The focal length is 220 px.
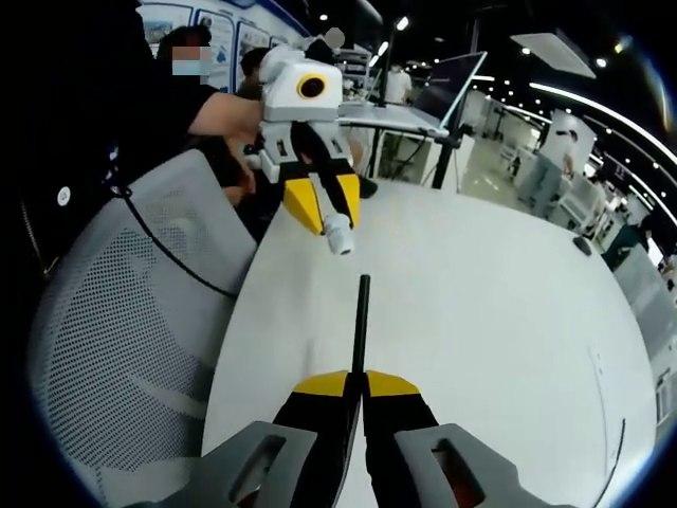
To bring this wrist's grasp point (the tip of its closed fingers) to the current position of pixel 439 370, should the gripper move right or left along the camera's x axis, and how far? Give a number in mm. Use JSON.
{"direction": "right", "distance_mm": 93}

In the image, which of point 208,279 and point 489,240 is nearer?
point 208,279

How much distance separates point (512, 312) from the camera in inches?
10.26

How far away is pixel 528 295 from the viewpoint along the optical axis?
0.287m

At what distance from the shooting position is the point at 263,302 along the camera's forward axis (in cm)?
24.3

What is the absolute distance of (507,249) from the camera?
37.3 centimetres

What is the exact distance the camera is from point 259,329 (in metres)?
0.218

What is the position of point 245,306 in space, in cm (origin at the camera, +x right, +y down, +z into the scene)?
(-11.6, 5.1, 23.5)

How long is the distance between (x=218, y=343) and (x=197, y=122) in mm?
305

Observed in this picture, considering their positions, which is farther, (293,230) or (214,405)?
(293,230)

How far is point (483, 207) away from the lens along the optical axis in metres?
0.487

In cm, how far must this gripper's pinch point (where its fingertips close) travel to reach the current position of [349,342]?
9.7

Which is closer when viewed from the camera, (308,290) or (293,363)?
(293,363)

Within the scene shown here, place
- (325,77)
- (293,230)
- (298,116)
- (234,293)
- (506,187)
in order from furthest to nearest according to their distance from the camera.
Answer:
(506,187), (293,230), (234,293), (298,116), (325,77)

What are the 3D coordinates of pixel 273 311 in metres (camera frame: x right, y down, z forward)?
(-0.082, 0.055, 0.235)

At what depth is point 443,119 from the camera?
390mm

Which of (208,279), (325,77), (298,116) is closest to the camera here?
(325,77)

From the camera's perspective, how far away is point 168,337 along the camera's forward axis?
15.2 cm

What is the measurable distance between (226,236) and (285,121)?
15.9 centimetres

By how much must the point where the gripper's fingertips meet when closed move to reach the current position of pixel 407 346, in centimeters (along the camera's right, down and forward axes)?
(6.1, 2.9, 9.6)

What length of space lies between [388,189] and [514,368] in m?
0.419

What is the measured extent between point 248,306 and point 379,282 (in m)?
0.163

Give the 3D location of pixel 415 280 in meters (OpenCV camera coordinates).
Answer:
(0.091, 0.025, 0.289)

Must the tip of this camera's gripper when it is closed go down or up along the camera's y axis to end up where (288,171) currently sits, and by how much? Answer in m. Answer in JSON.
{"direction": "up", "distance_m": 0.135}

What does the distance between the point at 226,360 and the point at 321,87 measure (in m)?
0.277

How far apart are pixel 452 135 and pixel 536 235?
359mm

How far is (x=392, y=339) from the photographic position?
0.227m
